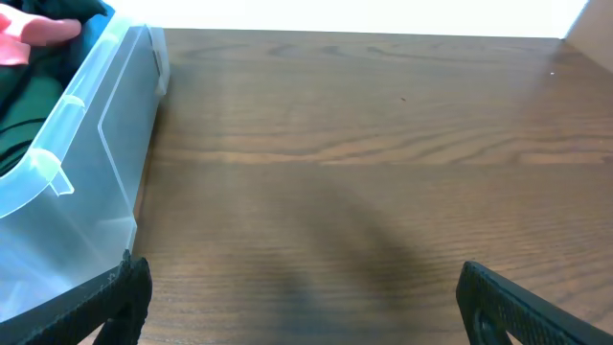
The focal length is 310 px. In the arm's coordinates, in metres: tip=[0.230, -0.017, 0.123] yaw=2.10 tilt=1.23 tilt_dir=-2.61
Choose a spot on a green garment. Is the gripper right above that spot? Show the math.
Green garment: pixel (33, 82)
Going straight down, the gripper lands: below the image
Gap right in the image ~ -0.194 m
Gap up in the image ~ 0.154 m
Image right, in the arm's axes = (cos(yaw), sin(yaw)) = (cos(2.10), sin(2.10)) = (-0.505, 0.863)
Image up, in the arm's axes = (-sin(yaw), cos(yaw)) = (-0.863, -0.505)
Move = gap right * image right + gap up * image up = -0.194 * (-0.505, 0.863) + 0.154 * (-0.863, -0.505) = (-0.035, -0.245) m
New position = tip + move = (0.230, -0.017) + (-0.035, -0.245) = (0.195, -0.262) m
Distance to move = sqrt((-0.035)**2 + (-0.245)**2) = 0.247 m
Lined up (within 0.02 m)? 0.247 >= 0.02, so no
